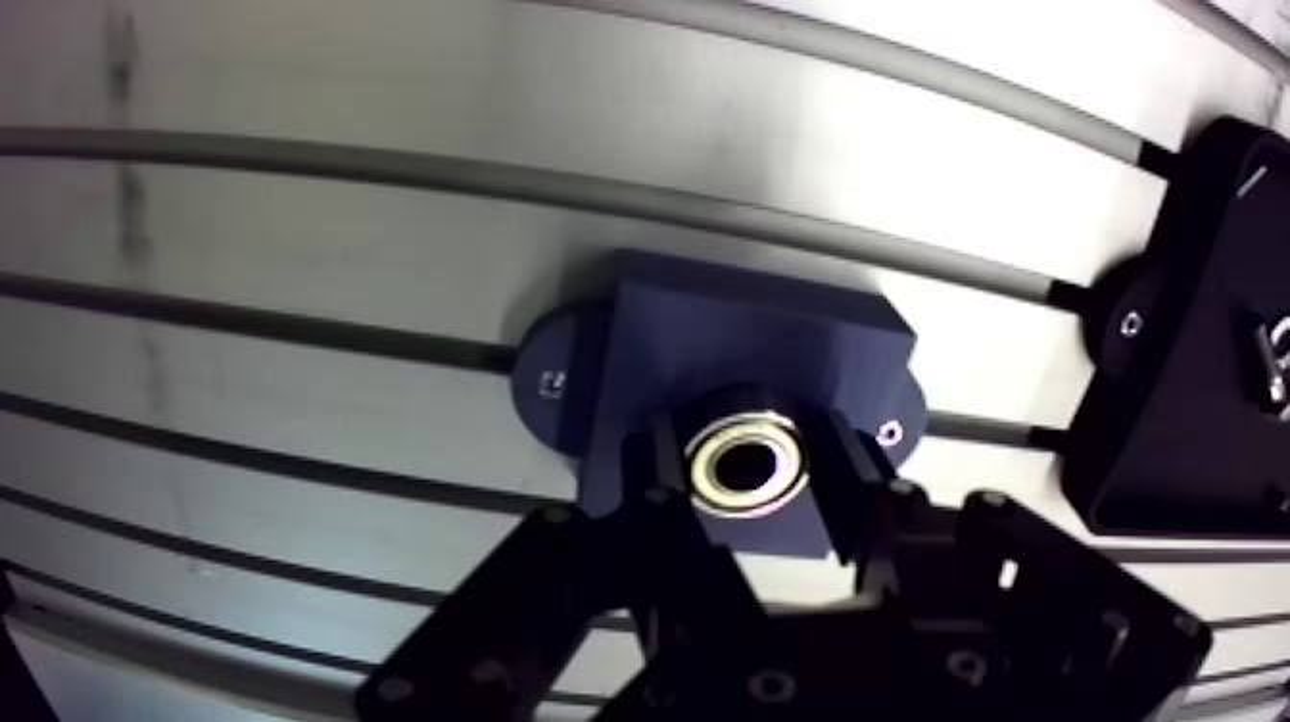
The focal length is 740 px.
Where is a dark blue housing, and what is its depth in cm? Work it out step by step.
Location: (768, 354)
Edges: (513, 398), (913, 333)
Apparent size = sqrt((913 - 513)**2 + (398 - 333)**2) = 405 px
True size ~ 10.6 cm
Depth = focal length * true size / apparent size = 740 * 10.6 / 405 = 19.4 cm
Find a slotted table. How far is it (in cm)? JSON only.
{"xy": [290, 252], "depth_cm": 18.5}
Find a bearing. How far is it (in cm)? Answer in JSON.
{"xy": [749, 465], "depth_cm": 18.2}
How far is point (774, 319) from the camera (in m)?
0.17
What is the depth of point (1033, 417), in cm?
21.3
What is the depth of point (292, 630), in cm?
25.8
